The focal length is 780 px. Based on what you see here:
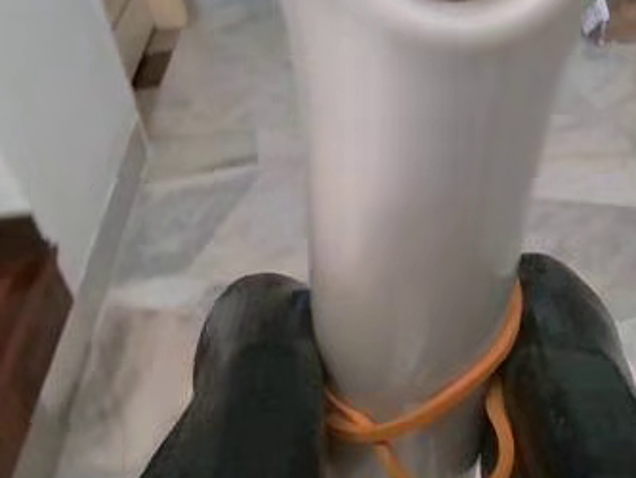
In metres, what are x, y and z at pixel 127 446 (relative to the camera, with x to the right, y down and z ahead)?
(-0.263, 0.287, 1.077)

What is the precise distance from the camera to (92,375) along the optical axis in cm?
120.0

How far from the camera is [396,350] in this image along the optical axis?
0.073 m

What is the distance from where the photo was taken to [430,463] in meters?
0.083

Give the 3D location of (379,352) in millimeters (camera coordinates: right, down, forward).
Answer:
(6, 11, 73)

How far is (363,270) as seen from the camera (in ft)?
0.230

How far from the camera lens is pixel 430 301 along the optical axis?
0.070 metres

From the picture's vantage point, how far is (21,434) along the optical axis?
992 mm

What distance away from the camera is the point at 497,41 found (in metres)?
0.079

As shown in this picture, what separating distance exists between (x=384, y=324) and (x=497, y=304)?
0.012 meters

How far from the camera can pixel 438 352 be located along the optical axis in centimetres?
7.3

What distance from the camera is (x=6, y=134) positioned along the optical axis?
1.090 meters

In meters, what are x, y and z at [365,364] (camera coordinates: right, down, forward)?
(0.005, 0.012, 0.075)
